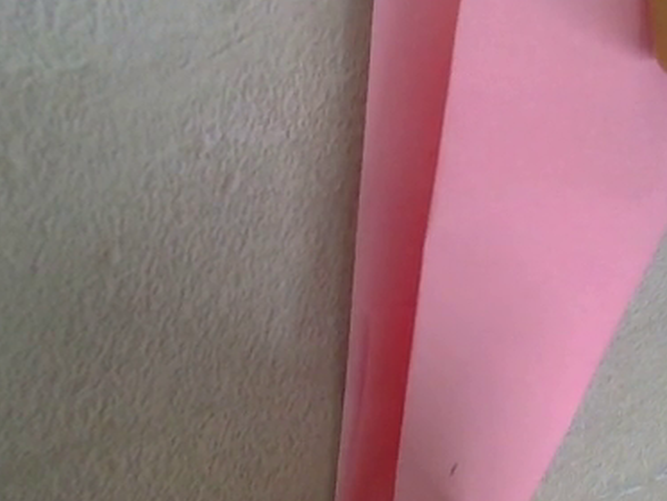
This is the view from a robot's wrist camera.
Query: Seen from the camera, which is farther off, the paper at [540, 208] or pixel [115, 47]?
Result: paper at [540, 208]
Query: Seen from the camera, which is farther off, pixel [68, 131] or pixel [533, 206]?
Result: pixel [533, 206]
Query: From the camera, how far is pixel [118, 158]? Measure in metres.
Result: 0.071
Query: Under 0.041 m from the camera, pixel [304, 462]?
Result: Nope
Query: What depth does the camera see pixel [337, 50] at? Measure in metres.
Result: 0.080
